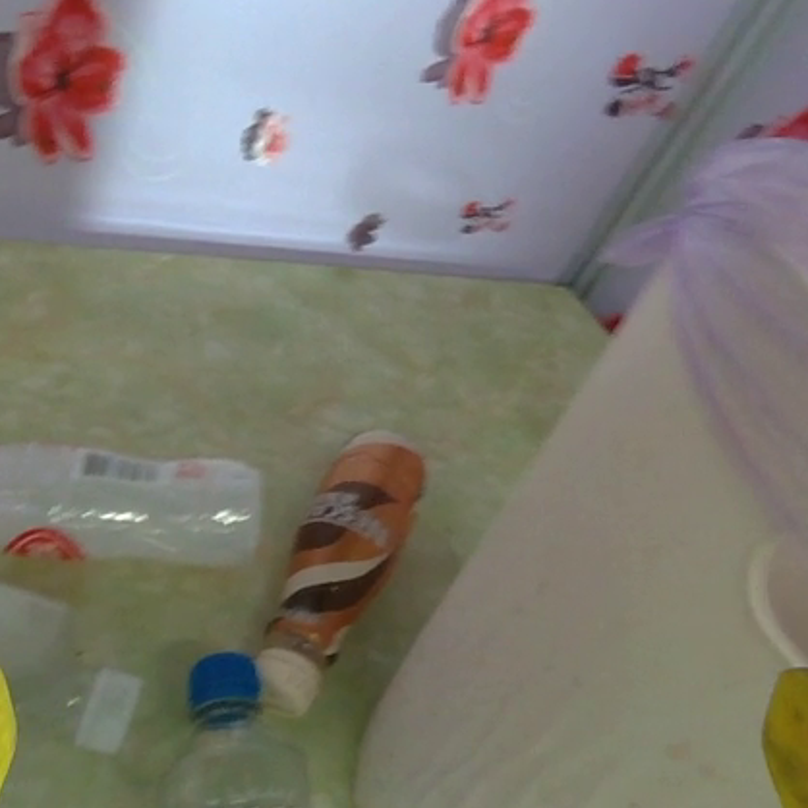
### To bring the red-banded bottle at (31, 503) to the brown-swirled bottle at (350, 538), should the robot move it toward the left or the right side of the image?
Right

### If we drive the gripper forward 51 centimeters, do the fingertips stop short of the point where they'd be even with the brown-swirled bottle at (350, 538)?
No

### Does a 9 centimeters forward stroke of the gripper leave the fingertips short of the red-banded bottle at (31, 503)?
Yes

